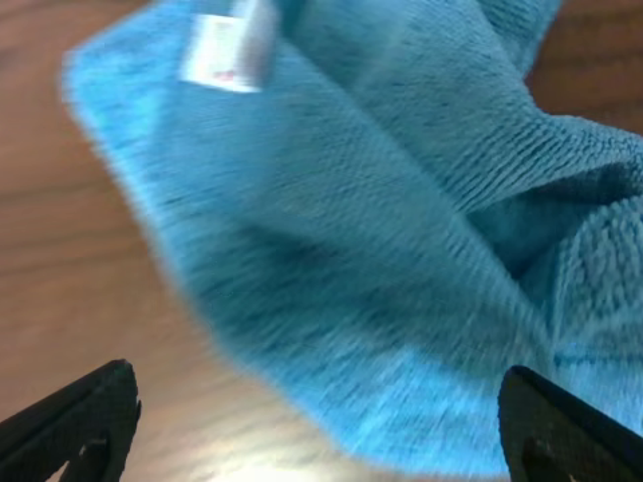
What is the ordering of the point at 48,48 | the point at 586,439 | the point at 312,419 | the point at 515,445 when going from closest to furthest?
the point at 586,439 → the point at 515,445 → the point at 312,419 → the point at 48,48

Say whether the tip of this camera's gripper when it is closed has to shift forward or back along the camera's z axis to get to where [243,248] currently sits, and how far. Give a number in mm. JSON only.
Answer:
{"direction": "forward", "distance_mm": 35}

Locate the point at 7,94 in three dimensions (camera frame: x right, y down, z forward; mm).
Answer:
(-130, -61, 176)

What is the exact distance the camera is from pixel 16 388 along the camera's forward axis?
0.566 ft

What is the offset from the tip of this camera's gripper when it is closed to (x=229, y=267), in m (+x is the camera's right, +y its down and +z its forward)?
(-0.026, -0.027, 0.036)

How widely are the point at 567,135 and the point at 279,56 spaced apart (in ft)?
0.278

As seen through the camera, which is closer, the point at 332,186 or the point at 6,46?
the point at 332,186

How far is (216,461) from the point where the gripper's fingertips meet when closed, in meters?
0.086

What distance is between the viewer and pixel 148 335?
16.3 cm

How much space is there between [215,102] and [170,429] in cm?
11.9

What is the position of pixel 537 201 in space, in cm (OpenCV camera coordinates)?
(6.2, -1.1, 12.5)

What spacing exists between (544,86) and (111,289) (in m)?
0.170

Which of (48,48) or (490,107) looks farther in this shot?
(48,48)

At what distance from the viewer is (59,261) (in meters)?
0.170

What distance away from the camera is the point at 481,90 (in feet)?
0.412

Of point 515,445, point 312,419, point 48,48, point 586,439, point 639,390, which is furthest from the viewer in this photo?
point 48,48

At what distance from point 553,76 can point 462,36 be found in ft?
0.121

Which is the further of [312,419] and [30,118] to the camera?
[30,118]

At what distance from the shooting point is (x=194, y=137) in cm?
13.2

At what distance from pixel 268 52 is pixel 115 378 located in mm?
97

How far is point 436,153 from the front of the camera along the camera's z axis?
4.97 inches

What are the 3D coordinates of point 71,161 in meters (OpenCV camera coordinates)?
(-0.099, -0.032, 0.170)

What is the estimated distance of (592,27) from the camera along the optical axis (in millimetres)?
139

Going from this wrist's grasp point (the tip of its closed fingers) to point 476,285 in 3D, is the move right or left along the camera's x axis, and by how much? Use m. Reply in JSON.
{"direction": "right", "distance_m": 0.043}

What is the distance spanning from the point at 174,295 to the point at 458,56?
0.126 m

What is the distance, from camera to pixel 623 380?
11.7 centimetres

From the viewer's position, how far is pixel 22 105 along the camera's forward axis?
6.87 inches
